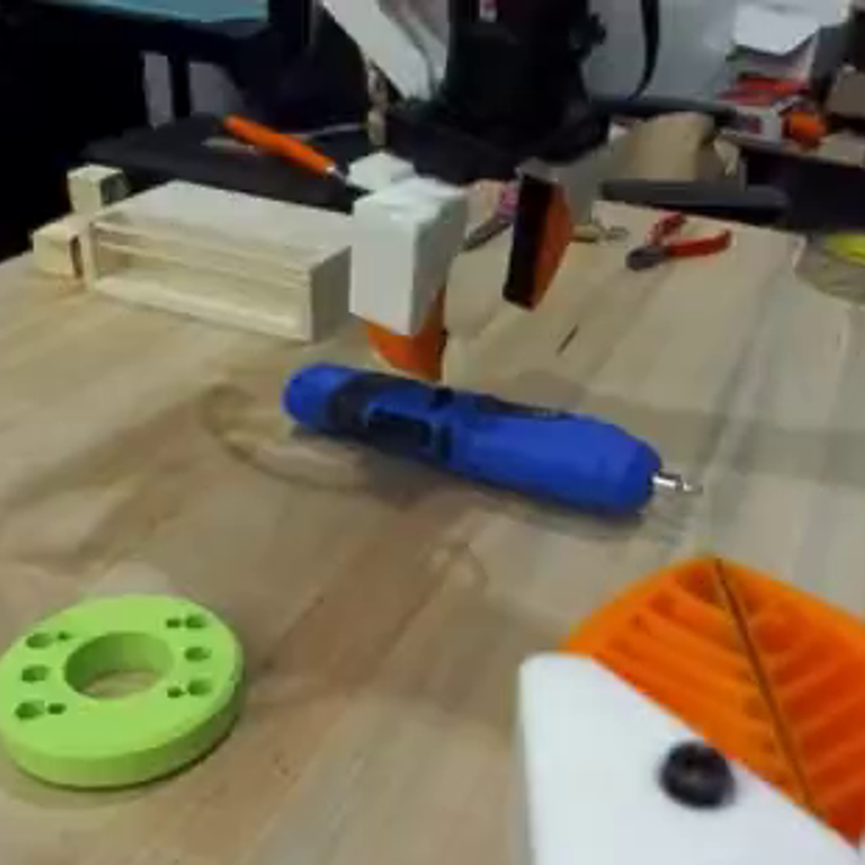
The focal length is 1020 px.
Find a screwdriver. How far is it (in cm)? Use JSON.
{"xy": [551, 456], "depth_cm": 49.6}
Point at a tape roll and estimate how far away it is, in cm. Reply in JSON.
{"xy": [860, 266], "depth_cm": 78.5}
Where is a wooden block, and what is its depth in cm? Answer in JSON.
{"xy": [99, 191], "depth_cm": 75.8}
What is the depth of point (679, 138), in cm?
168.8
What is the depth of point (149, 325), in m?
0.681
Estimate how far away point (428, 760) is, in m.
0.371
